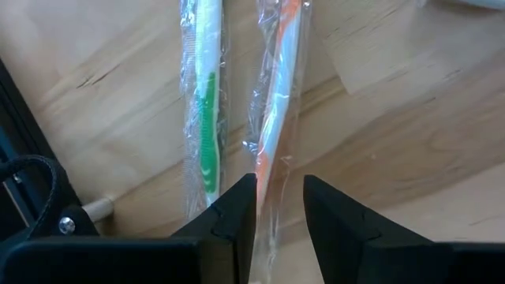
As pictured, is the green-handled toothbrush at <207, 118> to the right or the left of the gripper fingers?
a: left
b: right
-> a: left
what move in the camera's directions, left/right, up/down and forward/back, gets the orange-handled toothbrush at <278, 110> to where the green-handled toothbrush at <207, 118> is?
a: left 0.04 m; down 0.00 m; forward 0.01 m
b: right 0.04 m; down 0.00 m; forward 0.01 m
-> a: left 0.04 m; down 0.00 m; forward 0.01 m
